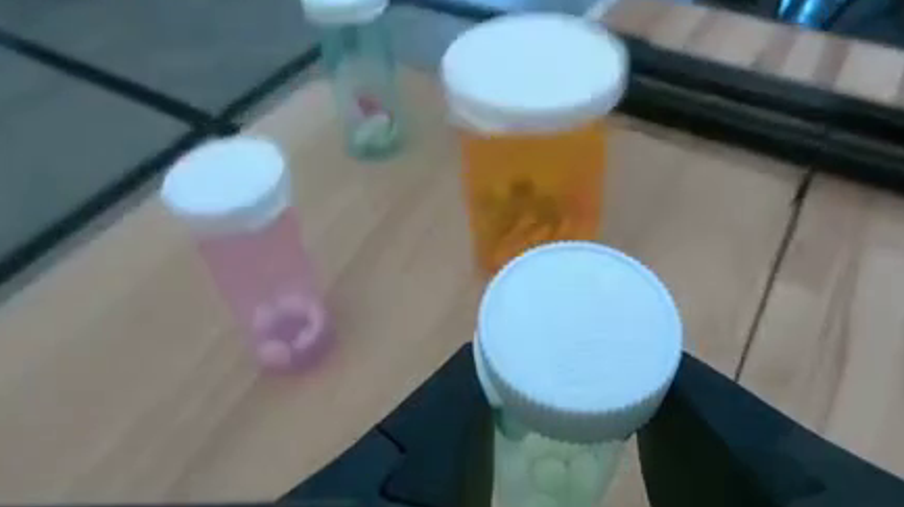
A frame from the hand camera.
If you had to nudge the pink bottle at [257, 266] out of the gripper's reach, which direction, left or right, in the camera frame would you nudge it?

left

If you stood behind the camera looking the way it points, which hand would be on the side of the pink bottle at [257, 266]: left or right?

left

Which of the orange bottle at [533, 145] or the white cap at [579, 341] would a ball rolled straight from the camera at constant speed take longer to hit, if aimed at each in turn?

the orange bottle

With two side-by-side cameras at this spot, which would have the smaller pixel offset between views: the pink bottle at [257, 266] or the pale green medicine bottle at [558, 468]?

the pink bottle

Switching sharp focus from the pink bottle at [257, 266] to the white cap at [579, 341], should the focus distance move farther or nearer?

nearer

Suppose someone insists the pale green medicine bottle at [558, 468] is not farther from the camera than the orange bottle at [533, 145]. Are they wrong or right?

right

